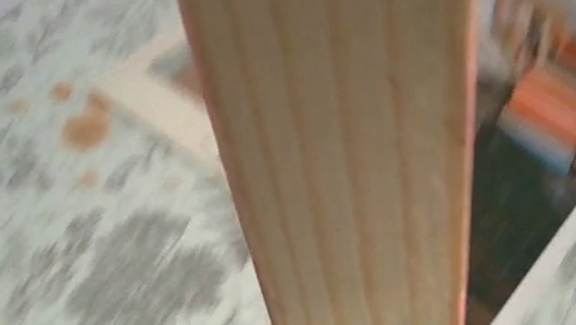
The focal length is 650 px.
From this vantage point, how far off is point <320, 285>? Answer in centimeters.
6.3cm.
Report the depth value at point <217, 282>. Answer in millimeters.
500mm.
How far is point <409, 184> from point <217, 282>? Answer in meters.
0.459m.
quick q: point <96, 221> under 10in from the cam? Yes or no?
No.
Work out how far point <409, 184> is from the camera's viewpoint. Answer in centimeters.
5.3cm.
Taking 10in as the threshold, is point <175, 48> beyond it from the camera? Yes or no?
Yes.
